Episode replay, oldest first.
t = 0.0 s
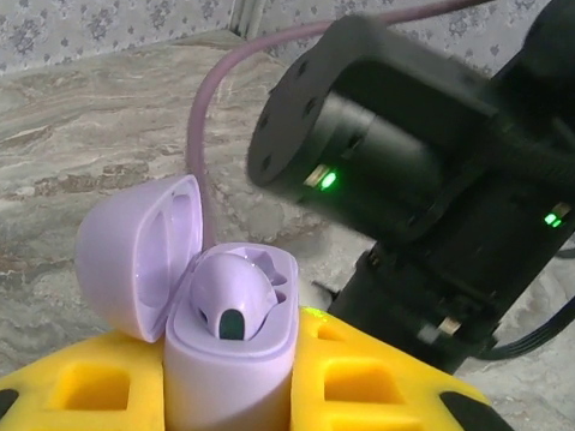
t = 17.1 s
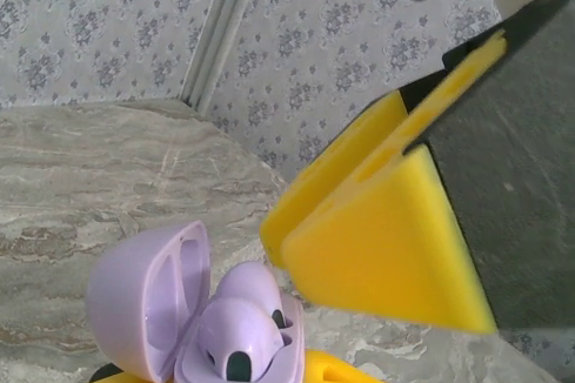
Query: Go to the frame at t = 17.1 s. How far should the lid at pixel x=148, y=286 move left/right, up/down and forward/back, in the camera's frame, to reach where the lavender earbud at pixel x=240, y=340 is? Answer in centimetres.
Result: right 1.3 / down 0.8 / forward 0.0
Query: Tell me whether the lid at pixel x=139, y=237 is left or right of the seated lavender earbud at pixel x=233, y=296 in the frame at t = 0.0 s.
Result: left
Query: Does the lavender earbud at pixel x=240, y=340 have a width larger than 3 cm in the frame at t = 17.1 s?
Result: nope
